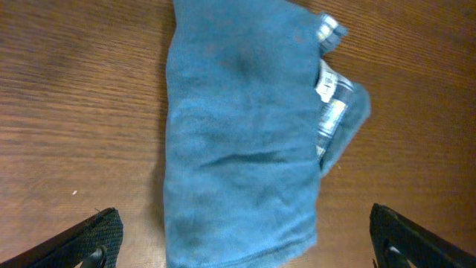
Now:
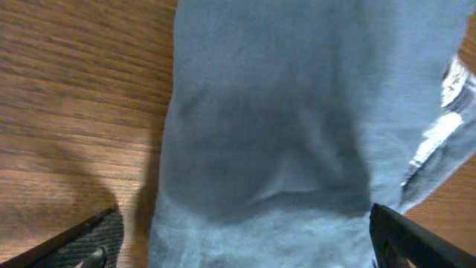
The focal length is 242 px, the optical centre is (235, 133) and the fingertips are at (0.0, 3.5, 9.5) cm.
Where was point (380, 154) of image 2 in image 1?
[290, 129]
